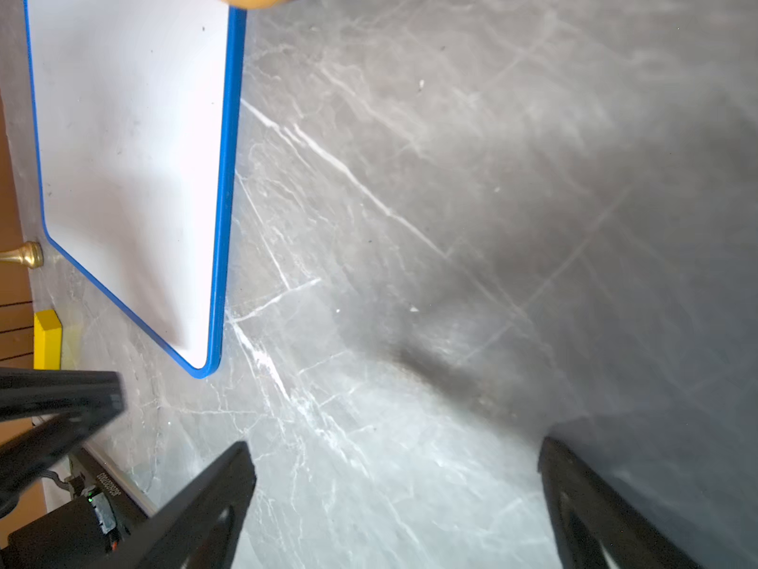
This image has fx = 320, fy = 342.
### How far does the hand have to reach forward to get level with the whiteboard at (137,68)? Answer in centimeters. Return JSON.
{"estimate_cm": 16.7}

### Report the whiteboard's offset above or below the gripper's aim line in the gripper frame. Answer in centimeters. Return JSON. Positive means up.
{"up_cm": 10.9}

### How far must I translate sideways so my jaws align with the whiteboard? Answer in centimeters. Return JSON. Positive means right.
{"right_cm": -16.4}

